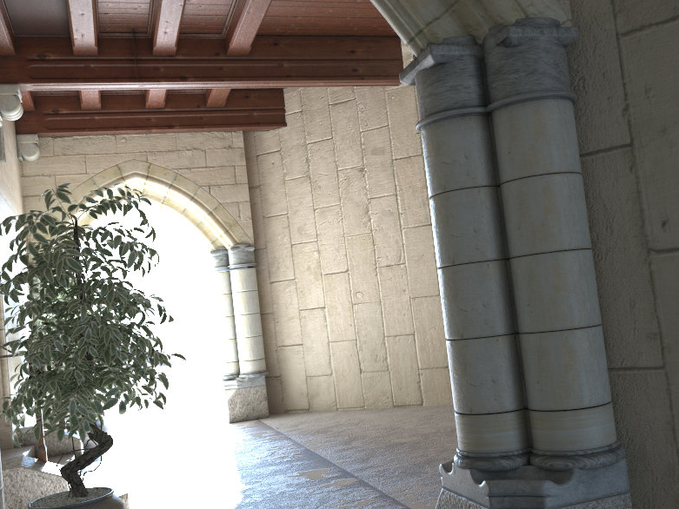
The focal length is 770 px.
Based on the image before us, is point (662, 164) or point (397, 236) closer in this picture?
point (662, 164)

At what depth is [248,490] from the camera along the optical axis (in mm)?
4444

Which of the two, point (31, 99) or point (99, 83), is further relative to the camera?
point (31, 99)

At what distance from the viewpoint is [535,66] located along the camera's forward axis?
2.29 m

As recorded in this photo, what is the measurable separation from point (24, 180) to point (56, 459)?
3.24 meters

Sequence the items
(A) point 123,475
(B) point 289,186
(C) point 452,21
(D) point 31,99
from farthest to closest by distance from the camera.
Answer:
(B) point 289,186, (D) point 31,99, (A) point 123,475, (C) point 452,21

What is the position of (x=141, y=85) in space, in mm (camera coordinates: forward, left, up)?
(6230, 1576, 1347)

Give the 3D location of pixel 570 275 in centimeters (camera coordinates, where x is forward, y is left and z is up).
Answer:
(224, -68, -6)

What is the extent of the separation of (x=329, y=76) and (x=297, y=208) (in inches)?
67.7

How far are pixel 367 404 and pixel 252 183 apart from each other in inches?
103

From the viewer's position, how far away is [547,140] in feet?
7.44

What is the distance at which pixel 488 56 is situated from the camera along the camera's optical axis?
2375 millimetres

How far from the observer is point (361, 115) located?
760 cm

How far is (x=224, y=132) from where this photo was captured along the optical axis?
7959 mm

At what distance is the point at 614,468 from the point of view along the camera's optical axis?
7.27 ft

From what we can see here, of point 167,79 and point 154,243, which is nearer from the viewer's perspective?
point 167,79

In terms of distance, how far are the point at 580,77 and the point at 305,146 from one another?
18.4ft

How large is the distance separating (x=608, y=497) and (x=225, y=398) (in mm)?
5899

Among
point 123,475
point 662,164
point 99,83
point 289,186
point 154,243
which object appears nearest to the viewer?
point 662,164

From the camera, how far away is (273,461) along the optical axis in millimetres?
5260

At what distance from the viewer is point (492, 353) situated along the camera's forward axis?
7.65ft

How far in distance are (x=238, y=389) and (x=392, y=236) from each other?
85.0 inches

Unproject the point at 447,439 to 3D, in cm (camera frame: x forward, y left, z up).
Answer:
(532, -75, -129)
